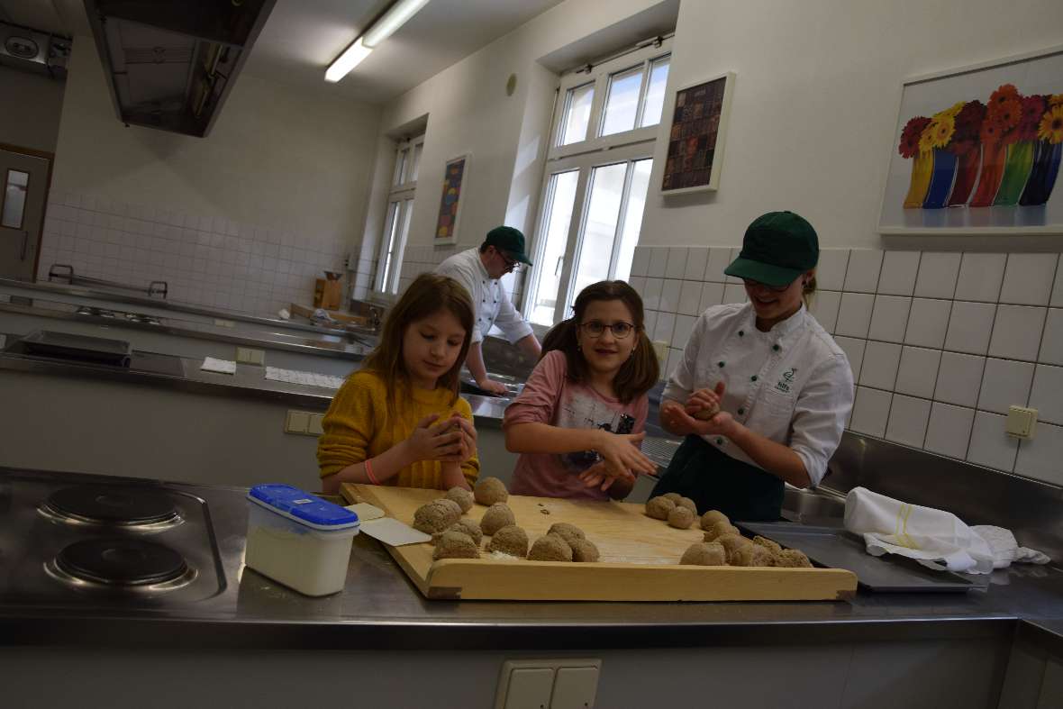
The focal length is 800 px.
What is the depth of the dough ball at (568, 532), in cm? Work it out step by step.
Edges: (552, 524), (584, 539)
Actual span ≈ 4.8 cm
Span in pixels = √((584 - 552)² + (539 - 524)²) = 35 px
Distance from the camera = focal length · actual span / span in pixels = 800 · 4.8 / 35 = 109.7 cm
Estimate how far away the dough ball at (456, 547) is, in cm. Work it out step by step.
Edges: (432, 552), (479, 550)
Actual span ≈ 5.5 cm
Span in pixels = √((479 - 432)² + (552 - 550)²) = 47 px
Distance from the camera = focal length · actual span / span in pixels = 800 · 5.5 / 47 = 93.6 cm
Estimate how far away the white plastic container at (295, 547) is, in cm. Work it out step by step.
Edges: (246, 533), (358, 533)
Actual span ≈ 11.9 cm
Span in pixels = 358 - 246 = 112 px
Distance from the camera = focal length · actual span / span in pixels = 800 · 11.9 / 112 = 85.0 cm
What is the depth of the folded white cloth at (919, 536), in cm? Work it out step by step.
Edges: (843, 515), (994, 558)
Actual span ≈ 28.4 cm
Span in pixels = √((994 - 843)² + (558 - 515)²) = 157 px
Distance from the camera = focal length · actual span / span in pixels = 800 · 28.4 / 157 = 144.7 cm
